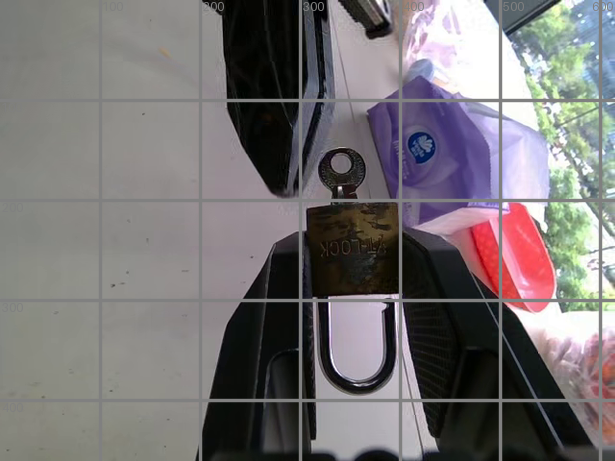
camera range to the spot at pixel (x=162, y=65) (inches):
8.6
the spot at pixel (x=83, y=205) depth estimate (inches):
6.4
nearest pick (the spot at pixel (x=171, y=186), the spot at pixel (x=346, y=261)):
spot at pixel (x=346, y=261)
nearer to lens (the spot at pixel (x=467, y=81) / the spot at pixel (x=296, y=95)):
spot at pixel (x=296, y=95)
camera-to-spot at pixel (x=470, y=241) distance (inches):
14.1
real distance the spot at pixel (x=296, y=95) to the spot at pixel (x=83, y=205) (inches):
4.6
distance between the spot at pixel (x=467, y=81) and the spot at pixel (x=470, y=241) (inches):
7.8
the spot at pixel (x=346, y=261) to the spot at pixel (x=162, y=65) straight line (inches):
7.3
